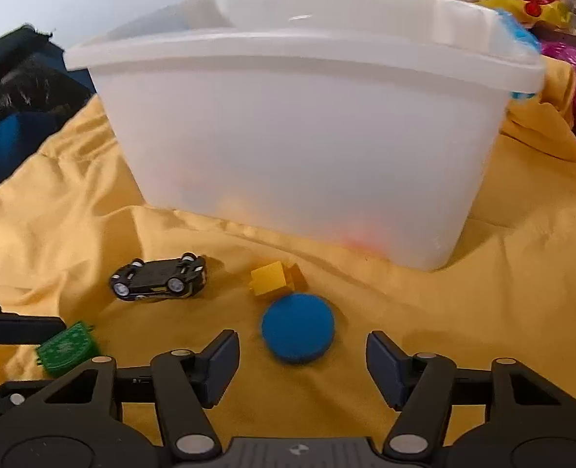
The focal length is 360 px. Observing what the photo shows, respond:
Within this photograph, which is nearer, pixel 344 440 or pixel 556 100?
pixel 344 440

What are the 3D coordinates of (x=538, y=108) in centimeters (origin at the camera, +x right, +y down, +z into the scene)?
(22.0, -11.5, 25.2)

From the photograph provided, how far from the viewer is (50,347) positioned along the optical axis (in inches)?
6.58

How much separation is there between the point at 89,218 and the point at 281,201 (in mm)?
159

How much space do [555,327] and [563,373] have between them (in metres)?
0.030

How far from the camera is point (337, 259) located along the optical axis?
0.225 m

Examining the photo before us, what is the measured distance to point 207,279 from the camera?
0.218 m

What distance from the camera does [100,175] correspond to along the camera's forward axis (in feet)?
0.999

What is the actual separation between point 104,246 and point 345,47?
0.199m

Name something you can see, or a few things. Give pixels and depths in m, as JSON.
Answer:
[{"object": "blue disc", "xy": [298, 327], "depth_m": 0.187}]

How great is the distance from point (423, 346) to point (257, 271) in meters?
0.100

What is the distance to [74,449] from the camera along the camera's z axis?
0.047 metres

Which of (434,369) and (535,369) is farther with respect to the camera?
(535,369)

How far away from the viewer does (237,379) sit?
0.176m

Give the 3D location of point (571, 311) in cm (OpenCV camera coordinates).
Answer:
(17.5, 4.6, 17.0)

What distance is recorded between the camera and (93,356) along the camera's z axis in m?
0.176

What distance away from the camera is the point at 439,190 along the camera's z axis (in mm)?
169

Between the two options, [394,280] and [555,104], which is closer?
[394,280]
